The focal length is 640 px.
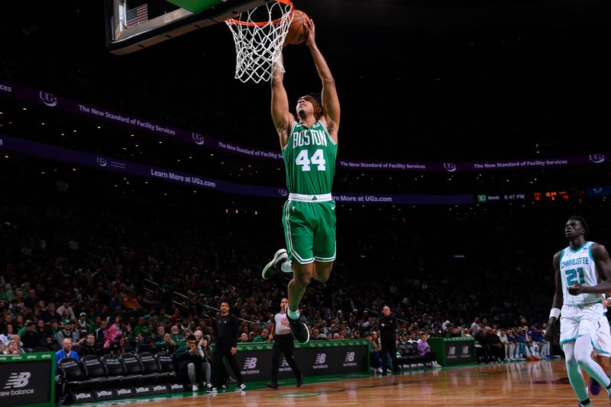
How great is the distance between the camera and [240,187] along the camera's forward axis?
31.0 metres

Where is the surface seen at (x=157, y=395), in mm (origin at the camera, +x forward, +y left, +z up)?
(11938, 2745, -3574)

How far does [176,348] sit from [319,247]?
29.2ft

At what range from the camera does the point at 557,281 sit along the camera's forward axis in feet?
23.1

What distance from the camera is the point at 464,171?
36.8 m

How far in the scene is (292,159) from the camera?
551 cm

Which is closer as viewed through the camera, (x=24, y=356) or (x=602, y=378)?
(x=602, y=378)

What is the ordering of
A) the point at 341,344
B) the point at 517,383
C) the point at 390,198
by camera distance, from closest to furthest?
the point at 517,383 → the point at 341,344 → the point at 390,198

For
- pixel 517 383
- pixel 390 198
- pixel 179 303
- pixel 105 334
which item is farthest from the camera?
pixel 390 198

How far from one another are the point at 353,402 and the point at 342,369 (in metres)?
7.98

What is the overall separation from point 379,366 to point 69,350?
9.06 meters

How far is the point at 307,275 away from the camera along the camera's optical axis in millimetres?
5316

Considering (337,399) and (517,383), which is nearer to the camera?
(337,399)

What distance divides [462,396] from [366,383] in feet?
14.3

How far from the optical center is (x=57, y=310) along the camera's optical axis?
1505cm

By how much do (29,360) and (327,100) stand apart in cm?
720

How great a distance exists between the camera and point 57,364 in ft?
36.3

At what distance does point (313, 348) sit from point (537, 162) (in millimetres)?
24888

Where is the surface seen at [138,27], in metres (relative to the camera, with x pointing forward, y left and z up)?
(6.68, 1.73, 1.83)

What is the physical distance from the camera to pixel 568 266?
22.1 ft

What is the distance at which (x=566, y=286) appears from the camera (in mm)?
6676

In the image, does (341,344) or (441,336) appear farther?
(441,336)

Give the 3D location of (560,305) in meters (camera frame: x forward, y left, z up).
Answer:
(6.96, -2.76, -1.11)
